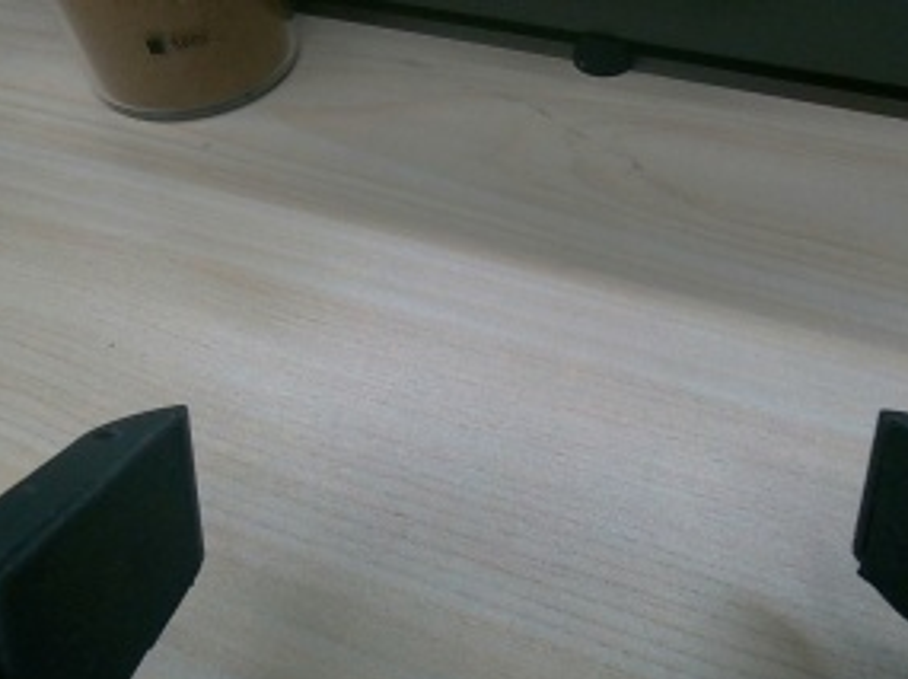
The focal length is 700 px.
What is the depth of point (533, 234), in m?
0.205
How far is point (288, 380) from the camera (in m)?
0.177
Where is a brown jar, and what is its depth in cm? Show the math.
Pixel: (176, 55)
Edges: (87, 60), (294, 60)
Apparent span = 294 - 87 = 207 px
Physical span ≈ 7.0 cm
Distance from the camera = focal length · physical span / apparent span = 700 · 7.0 / 207 = 23.7 cm
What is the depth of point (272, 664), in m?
0.135
